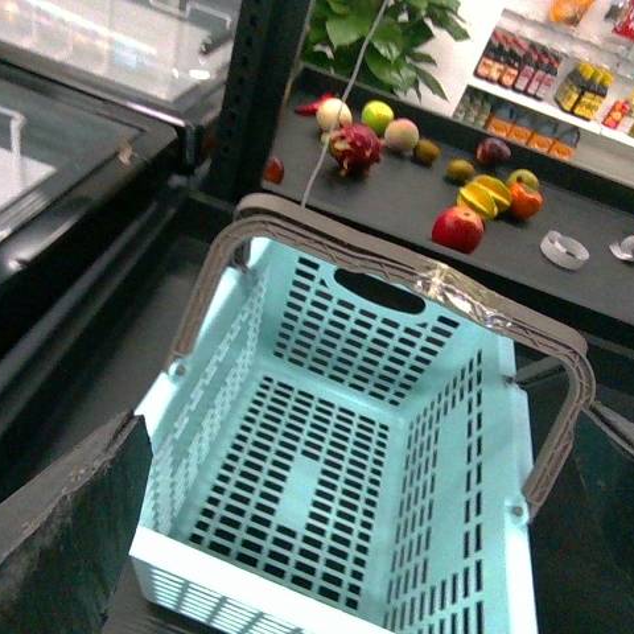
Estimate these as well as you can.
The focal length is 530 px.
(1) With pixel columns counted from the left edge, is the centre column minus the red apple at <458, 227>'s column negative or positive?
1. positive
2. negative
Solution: 2.
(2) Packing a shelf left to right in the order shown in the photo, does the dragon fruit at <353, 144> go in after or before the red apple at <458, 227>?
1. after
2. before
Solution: 2.
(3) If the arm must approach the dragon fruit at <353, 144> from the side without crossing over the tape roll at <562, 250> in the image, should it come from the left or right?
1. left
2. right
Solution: 1.
